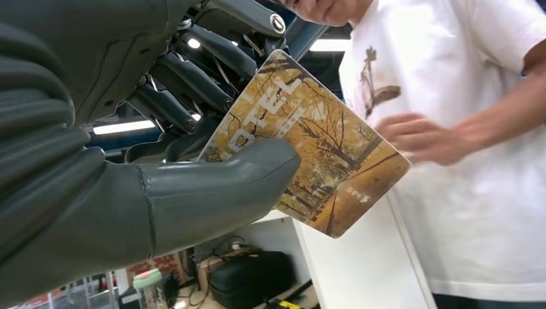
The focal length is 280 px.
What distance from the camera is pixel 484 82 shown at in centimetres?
47.3
